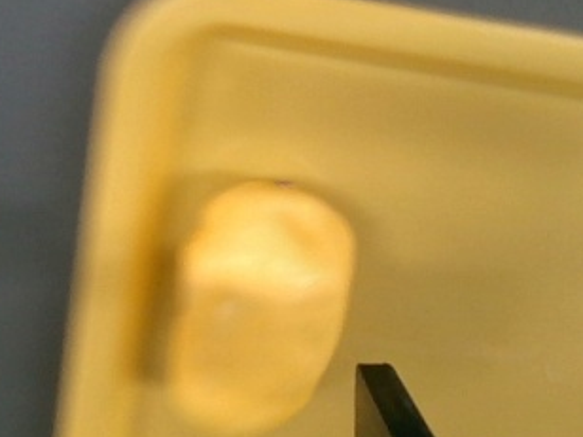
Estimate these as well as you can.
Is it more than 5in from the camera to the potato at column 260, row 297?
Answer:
Yes
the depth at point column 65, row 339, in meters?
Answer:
0.30m
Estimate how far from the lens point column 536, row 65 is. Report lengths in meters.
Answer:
0.25m
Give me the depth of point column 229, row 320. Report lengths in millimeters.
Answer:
245mm
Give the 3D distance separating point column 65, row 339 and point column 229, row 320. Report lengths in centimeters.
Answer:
9cm
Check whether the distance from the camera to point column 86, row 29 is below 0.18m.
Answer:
No
